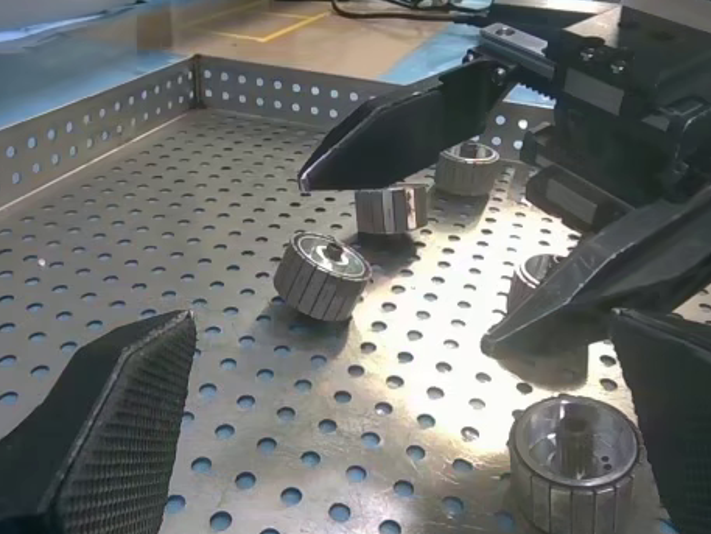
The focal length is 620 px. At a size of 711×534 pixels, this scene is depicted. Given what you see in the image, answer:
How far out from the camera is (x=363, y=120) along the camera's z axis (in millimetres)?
181

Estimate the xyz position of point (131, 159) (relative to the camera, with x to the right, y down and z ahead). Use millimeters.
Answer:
(-144, -69, 386)

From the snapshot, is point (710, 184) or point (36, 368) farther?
point (36, 368)

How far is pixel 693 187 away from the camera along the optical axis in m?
0.156

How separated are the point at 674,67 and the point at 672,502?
0.377 feet

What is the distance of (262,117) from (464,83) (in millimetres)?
304

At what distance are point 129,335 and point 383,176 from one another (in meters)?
0.127

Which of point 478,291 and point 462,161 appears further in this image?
point 462,161

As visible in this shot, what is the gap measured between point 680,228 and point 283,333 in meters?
0.148

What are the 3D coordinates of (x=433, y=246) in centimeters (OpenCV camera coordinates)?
(4.0, -1.0, 31.4)

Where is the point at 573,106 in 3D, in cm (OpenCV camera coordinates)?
(6.5, -4.8, 18.4)

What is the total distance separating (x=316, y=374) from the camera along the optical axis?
22.3 cm

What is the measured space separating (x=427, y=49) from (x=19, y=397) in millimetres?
608

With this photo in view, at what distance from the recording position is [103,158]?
0.384 meters

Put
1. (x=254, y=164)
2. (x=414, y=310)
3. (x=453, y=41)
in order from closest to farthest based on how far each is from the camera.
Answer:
(x=414, y=310) → (x=254, y=164) → (x=453, y=41)

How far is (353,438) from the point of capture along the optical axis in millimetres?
198

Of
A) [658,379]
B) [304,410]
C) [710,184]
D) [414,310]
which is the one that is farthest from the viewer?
[414,310]

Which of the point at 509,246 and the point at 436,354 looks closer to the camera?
the point at 436,354

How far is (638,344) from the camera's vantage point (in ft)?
0.312

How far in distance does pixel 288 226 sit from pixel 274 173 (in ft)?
0.238

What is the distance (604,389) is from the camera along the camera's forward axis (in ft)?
0.740

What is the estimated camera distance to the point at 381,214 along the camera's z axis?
302mm

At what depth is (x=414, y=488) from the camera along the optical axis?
18.2cm
